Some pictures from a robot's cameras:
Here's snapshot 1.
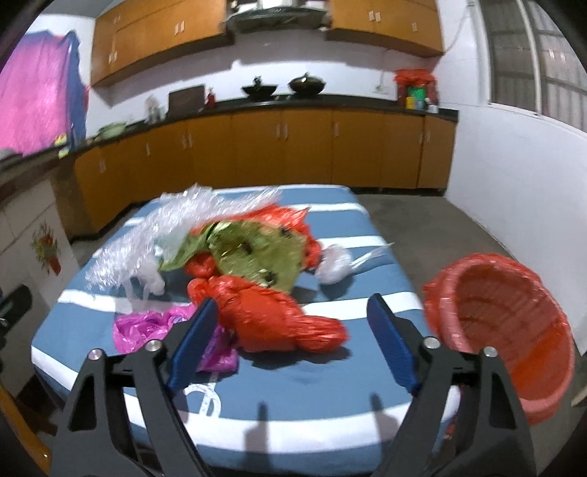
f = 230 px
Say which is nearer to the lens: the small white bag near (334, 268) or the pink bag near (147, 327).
The pink bag is closer to the camera.
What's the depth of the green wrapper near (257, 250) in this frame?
It's roughly 9.3 inches from the lens.
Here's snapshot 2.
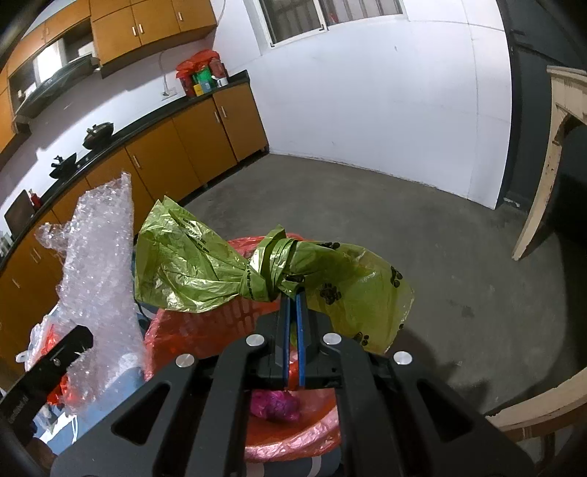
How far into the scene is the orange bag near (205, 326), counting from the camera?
Maybe 12.5 inches.
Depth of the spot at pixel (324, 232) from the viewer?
42.0 inches from the camera.
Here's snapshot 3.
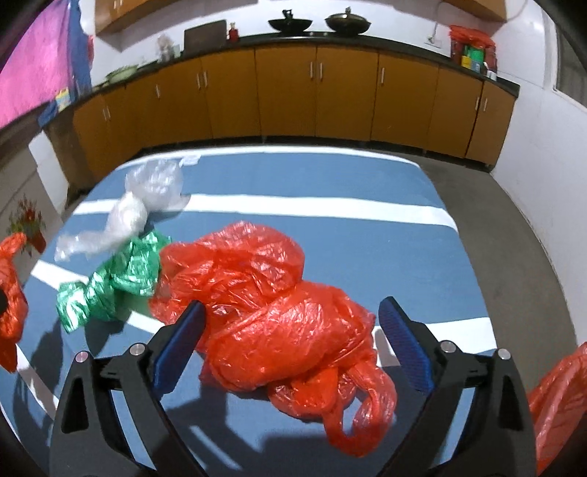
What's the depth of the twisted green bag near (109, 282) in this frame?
About 4.8 inches from the camera.
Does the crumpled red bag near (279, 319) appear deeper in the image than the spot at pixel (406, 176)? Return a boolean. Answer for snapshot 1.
false
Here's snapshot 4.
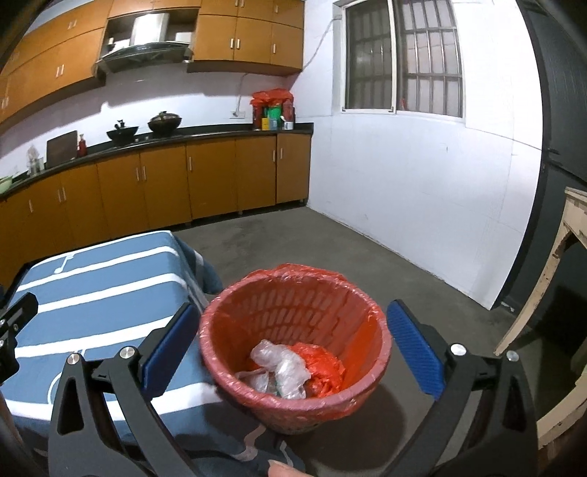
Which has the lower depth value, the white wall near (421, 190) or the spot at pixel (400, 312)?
The spot at pixel (400, 312) is in front.
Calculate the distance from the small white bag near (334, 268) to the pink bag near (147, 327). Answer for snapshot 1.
Best guess: 8.0 inches.
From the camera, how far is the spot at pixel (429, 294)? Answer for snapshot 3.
5.7 inches or so.
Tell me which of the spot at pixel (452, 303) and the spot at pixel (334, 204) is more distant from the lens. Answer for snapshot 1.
The spot at pixel (334, 204) is deeper.
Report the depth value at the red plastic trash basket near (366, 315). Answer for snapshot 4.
Roughly 14.2 inches from the viewpoint.
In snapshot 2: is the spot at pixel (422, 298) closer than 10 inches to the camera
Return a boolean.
false
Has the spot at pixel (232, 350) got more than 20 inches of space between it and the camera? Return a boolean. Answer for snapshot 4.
false
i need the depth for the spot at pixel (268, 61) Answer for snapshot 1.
Somewhere near 64.8 inches.
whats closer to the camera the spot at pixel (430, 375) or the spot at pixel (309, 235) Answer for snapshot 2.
The spot at pixel (430, 375) is the nearer one.
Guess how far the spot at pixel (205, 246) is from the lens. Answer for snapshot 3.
Around 4.5 inches.
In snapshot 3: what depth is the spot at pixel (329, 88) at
Somewhere near 45.8 inches.
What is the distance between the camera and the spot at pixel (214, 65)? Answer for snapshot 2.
62.1 inches or so.
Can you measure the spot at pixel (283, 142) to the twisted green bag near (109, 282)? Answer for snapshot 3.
About 61.3 inches apart.
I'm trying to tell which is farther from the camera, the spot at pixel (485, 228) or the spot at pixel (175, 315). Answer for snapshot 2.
I'd go with the spot at pixel (485, 228).
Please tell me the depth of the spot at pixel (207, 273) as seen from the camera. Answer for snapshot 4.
Its depth is about 29.7 inches.
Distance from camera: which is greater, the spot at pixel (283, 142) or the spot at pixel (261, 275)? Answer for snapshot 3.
The spot at pixel (283, 142) is deeper.
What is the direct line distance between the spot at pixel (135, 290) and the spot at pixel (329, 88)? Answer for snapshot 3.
My estimate is 57.3 inches.
